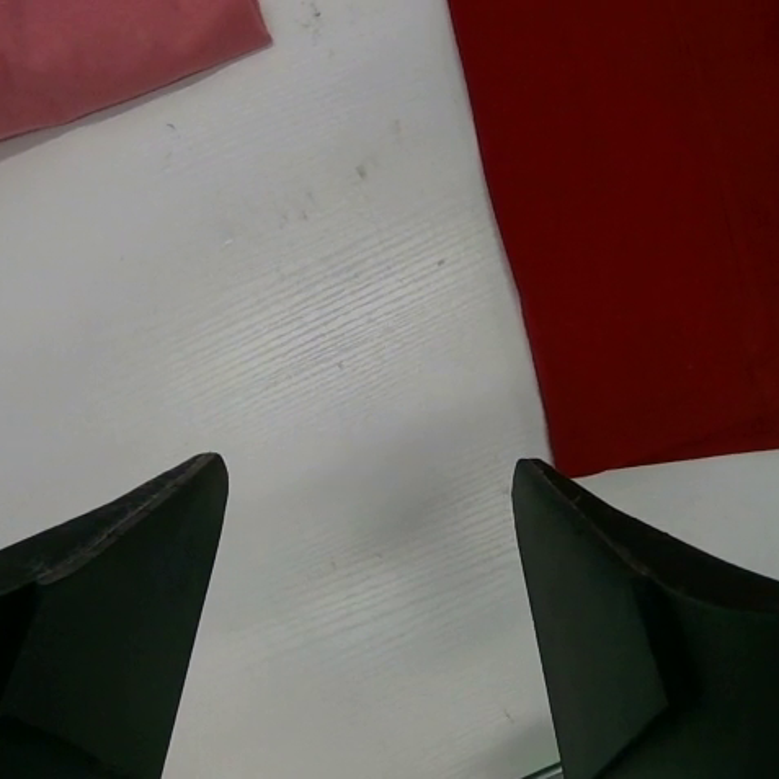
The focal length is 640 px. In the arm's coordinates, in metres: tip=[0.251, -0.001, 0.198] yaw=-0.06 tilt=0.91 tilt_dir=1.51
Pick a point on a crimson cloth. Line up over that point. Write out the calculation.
Crimson cloth: at (701, 159)
Spot straight below the gripper: (379, 439)
Offset right in the picture: about 0.166 m
Offset up in the picture: about 0.146 m
Picture right, in the arm's axes = (cos(yaw), sin(yaw)) = (cos(-0.06), sin(-0.06)) = (0.998, -0.060)
Picture up, in the arm's axes = (-sin(yaw), cos(yaw)) = (0.060, 0.998)
Move = offset right * picture right + offset up * picture up = 0.166 * (0.998, -0.060) + 0.146 * (0.060, 0.998) = (0.174, 0.136) m
New position = tip + move = (0.251, -0.001) + (0.174, 0.136) = (0.425, 0.135) m
Length of the move = sqrt(0.174^2 + 0.136^2) = 0.221 m
Lined up before moving (within 0.02 m)? 0.221 >= 0.02, so no
